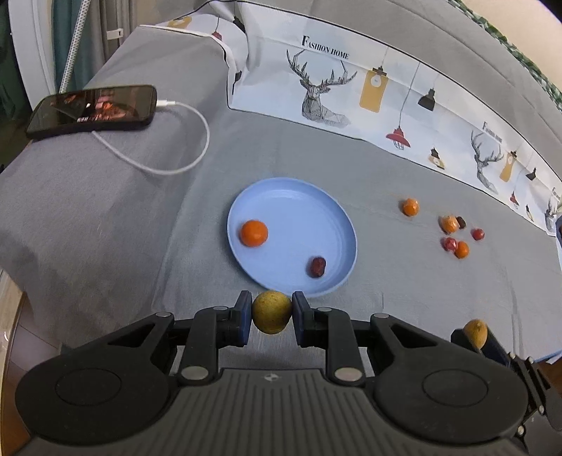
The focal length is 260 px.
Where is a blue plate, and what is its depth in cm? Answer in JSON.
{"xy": [307, 223], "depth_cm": 41.2}
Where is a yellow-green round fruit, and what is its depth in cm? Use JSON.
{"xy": [272, 307], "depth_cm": 12.4}
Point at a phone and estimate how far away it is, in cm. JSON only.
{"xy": [127, 106], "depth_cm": 23.3}
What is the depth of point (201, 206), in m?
0.391
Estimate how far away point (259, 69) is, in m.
0.543
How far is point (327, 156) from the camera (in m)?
0.521
